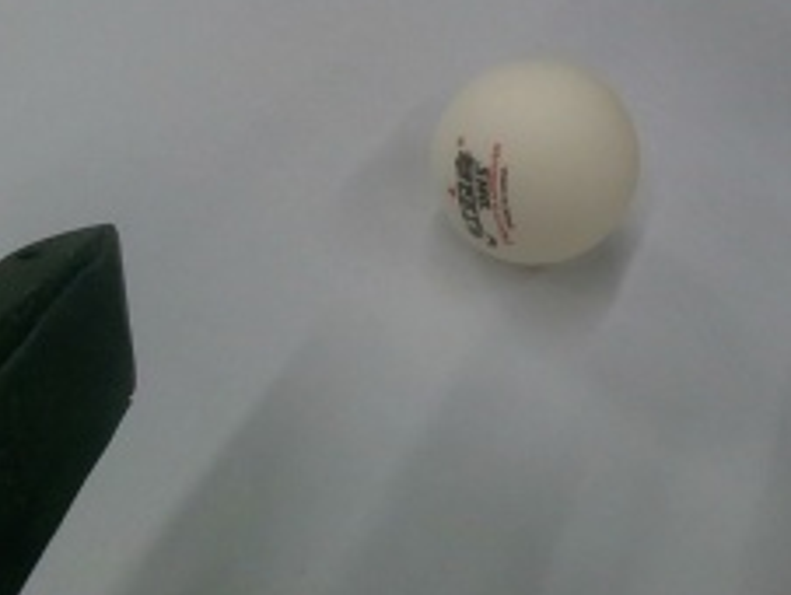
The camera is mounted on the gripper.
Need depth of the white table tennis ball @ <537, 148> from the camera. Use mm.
about 132 mm
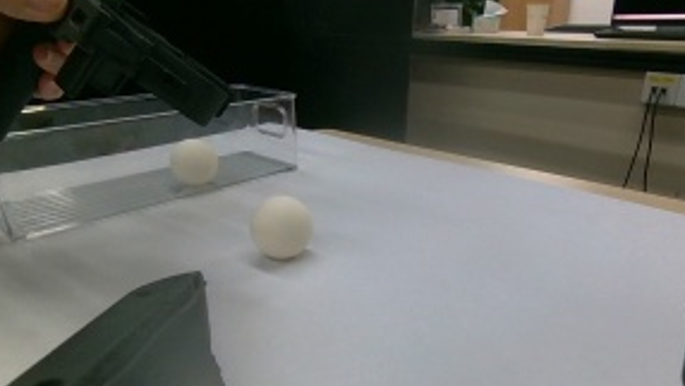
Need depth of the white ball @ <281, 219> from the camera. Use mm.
about 319 mm
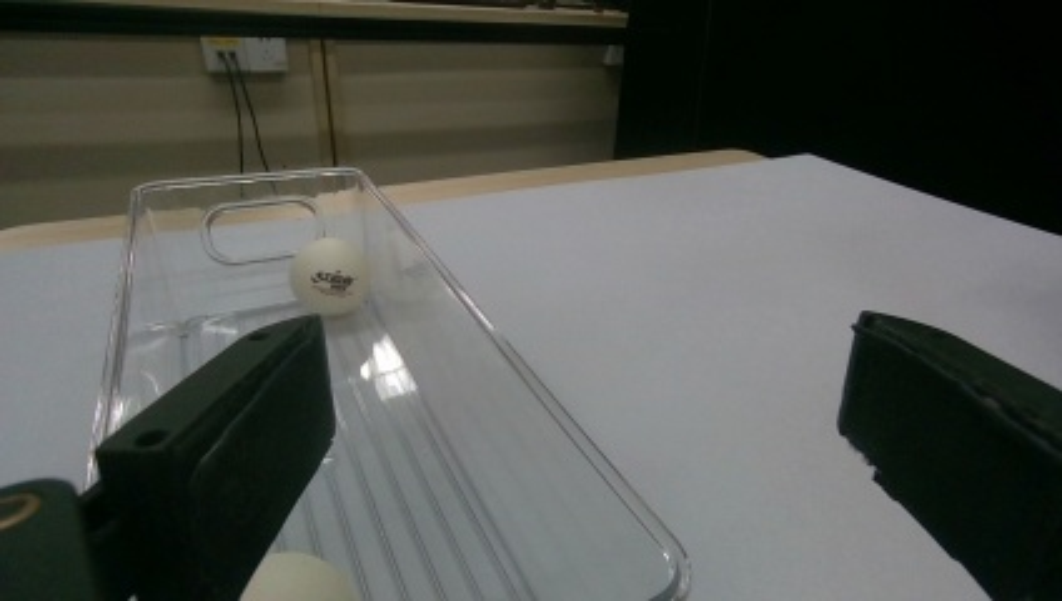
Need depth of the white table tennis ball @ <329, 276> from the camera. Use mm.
about 270 mm
